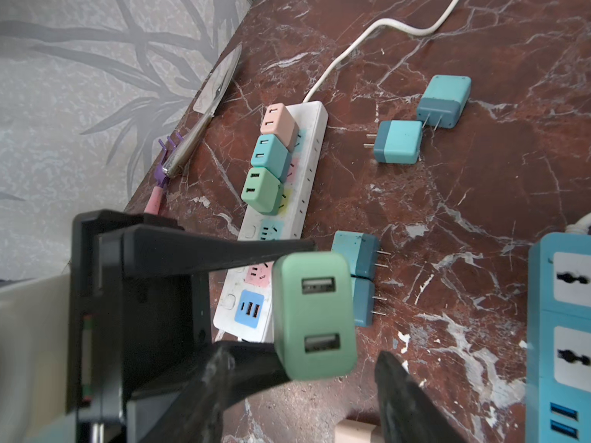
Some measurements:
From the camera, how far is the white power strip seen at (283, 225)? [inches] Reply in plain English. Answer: Looking through the camera, the white power strip seen at (283, 225) is about 12.5 inches away.
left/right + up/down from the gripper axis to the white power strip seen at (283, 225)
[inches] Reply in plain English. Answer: The sideways and vertical offset from the gripper's axis to the white power strip seen at (283, 225) is 0.8 inches left and 2.5 inches down.
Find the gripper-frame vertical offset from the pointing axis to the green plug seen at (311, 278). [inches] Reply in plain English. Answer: The up/down offset of the green plug seen at (311, 278) from the tool axis, in the gripper frame, is 1.1 inches up.
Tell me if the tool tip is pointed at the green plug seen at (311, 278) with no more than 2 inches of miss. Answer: yes
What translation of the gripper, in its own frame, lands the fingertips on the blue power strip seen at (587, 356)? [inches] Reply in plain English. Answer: In the end effector's own frame, reaching the blue power strip seen at (587, 356) takes a move of 7.4 inches right, 2.5 inches down and 2.0 inches forward.
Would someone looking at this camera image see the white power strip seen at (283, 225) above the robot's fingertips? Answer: Yes.
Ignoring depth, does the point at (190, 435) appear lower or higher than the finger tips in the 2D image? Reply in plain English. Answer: In the 2D image, the point at (190, 435) appears lower than the finger tips.
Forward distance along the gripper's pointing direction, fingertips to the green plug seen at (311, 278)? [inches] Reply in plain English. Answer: Depth-wise, along the approach, the green plug seen at (311, 278) lies in front of the fingers by 0.4 inches.
